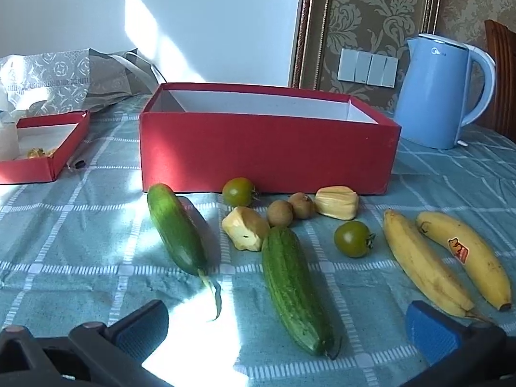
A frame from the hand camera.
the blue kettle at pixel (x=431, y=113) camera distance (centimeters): 67.3
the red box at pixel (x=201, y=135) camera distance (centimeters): 37.1
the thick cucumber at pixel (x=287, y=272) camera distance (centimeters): 26.9
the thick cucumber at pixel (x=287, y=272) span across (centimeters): 3.2
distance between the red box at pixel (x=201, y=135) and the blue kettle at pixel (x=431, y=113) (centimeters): 50.6
